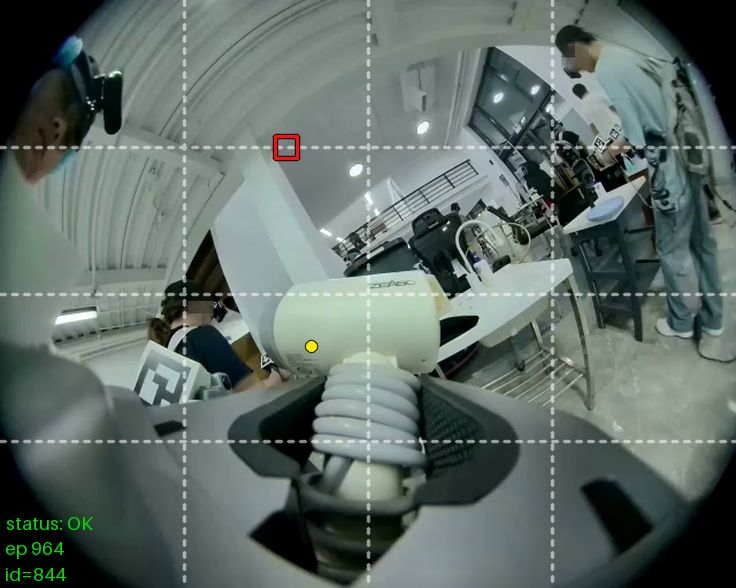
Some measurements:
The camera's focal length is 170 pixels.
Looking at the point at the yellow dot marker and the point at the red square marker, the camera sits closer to the point at the yellow dot marker.
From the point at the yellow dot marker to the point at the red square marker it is 5.93 m.
